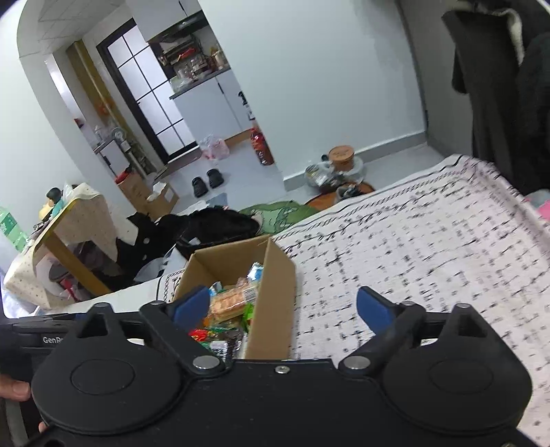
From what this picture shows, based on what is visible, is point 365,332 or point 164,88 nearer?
point 365,332

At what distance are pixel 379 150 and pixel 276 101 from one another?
64.5 cm

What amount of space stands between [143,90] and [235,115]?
1.33 metres

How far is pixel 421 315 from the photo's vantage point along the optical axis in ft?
0.25

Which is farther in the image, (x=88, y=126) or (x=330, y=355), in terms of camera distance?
(x=88, y=126)

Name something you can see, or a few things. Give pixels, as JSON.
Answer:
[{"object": "glass-paned sliding door", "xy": [148, 89]}]

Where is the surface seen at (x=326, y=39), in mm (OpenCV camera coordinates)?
(214, -910, 992)

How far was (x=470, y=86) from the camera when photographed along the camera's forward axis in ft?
1.08

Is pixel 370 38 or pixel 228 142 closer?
pixel 370 38

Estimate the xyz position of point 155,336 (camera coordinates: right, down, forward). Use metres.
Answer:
(-0.039, 0.034, 0.067)

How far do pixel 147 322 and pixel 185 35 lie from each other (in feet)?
10.02

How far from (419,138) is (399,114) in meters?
0.21

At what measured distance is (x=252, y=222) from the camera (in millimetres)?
1239

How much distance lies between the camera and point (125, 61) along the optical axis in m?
2.16

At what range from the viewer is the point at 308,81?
1140mm

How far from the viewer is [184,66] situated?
7.249 ft

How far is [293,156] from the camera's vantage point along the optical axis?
141.2 centimetres

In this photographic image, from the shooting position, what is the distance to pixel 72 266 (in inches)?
31.55
